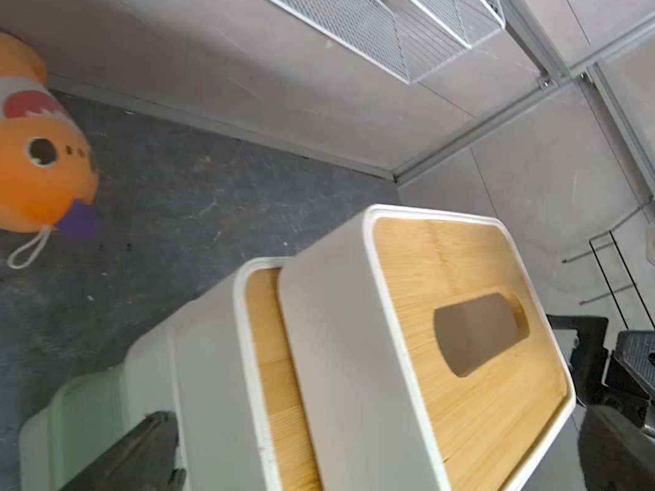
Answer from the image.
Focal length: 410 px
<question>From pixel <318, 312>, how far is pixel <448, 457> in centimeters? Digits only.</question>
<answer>7.2</answer>
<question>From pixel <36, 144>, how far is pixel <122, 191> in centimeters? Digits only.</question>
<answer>14.6</answer>
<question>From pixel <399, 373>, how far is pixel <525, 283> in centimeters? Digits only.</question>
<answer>16.2</answer>
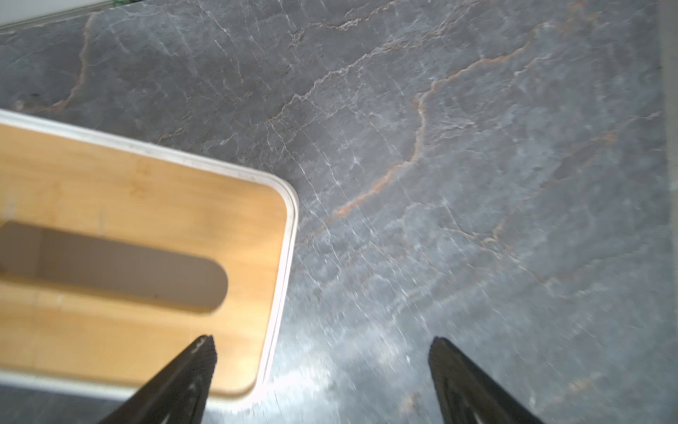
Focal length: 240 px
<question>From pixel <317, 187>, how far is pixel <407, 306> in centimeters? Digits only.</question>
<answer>12.1</answer>
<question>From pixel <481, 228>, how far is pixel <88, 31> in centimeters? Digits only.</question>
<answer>32.1</answer>
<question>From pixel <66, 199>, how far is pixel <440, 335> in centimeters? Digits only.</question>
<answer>26.7</answer>
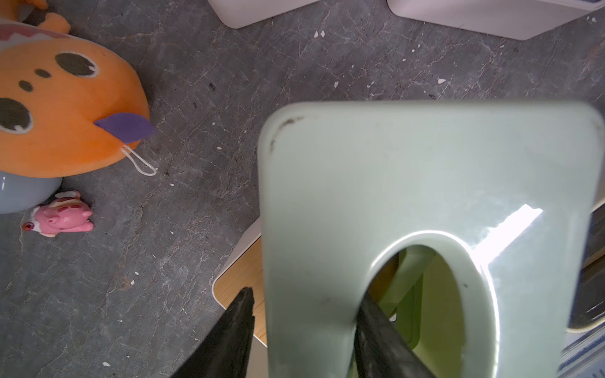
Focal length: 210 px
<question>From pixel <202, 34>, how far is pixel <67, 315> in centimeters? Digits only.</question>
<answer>37.9</answer>
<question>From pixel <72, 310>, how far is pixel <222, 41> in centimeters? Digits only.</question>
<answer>37.6</answer>
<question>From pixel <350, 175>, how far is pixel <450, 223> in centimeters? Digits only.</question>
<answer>3.4</answer>
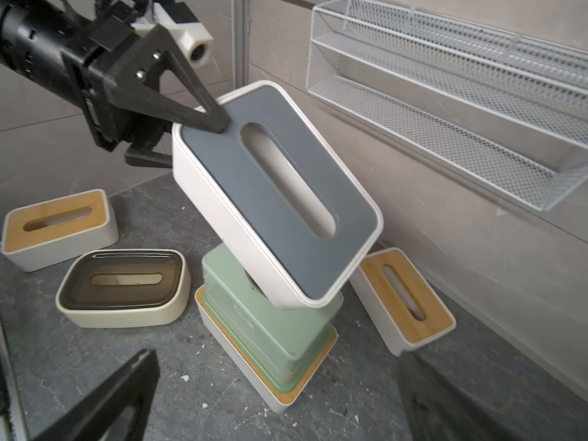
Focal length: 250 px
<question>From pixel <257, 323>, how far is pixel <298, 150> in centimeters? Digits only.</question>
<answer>18.6</answer>
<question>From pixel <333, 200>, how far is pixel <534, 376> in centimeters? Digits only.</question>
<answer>59.1</answer>
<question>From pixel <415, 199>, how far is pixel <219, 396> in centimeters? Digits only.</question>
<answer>53.5</answer>
